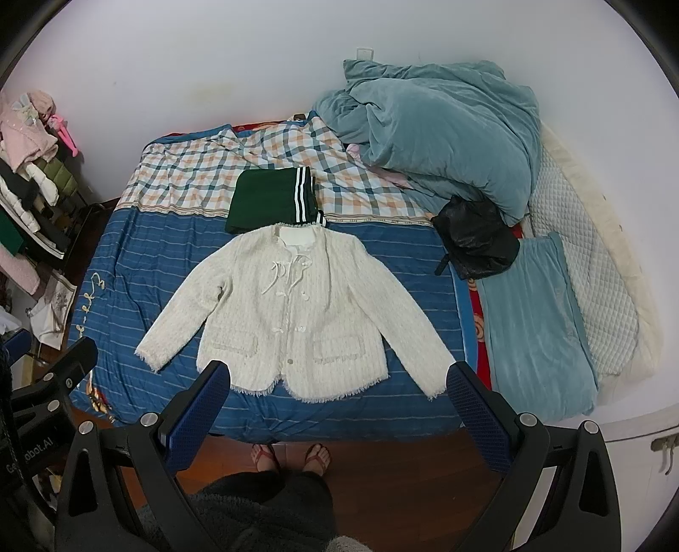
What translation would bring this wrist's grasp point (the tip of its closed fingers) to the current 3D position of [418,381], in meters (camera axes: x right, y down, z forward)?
(0.256, 0.262, 0.649)

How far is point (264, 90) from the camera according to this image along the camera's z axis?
4.111 ft

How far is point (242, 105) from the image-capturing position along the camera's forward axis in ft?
4.348

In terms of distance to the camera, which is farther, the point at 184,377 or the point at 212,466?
the point at 212,466

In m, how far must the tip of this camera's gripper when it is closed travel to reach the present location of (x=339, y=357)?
0.708

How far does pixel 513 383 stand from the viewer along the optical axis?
748 mm

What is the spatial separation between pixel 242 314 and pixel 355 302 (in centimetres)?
39.9

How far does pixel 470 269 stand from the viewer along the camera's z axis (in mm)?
980

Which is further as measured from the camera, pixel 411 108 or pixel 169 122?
pixel 169 122

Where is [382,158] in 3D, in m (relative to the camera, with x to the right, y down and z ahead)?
(0.192, -0.566, 1.036)

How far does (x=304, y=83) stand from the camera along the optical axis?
1249mm

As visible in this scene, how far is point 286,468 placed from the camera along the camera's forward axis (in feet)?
3.629

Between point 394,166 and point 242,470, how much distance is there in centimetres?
167.4

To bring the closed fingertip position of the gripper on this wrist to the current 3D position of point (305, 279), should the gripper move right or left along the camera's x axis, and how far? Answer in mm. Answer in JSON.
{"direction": "left", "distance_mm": 120}

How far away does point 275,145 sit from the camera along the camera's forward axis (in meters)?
1.272

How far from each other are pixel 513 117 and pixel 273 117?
57.13 inches

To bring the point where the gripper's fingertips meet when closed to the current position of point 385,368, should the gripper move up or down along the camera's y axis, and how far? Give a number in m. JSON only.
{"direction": "down", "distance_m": 0.216}

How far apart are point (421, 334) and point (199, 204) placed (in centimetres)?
114.9

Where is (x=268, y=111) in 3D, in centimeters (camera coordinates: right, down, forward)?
(-46.5, -116.9, 140.2)

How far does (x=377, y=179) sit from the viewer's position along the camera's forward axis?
116.6 cm

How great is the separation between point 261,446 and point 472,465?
117.8 centimetres

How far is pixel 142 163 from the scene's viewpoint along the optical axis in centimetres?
120.6

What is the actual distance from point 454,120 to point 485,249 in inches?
21.72

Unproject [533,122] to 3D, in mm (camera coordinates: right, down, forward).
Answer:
(952, -812, 812)
